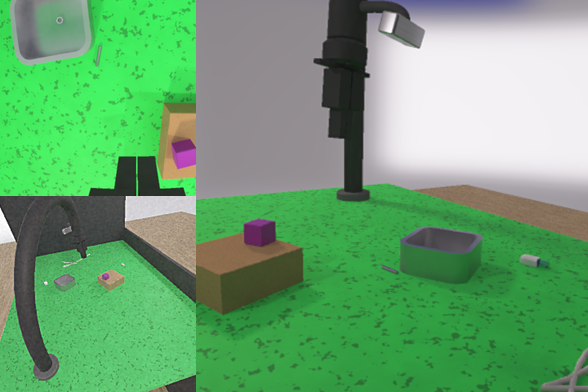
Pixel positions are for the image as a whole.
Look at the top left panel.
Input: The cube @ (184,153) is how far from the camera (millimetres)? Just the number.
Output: 250
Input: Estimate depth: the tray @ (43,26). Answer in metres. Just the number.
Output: 0.295
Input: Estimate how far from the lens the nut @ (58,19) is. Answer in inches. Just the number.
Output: 11.3
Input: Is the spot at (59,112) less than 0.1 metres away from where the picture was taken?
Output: No.
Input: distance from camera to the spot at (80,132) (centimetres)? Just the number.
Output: 34.1
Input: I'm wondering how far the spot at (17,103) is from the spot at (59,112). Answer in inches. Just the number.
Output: 3.0
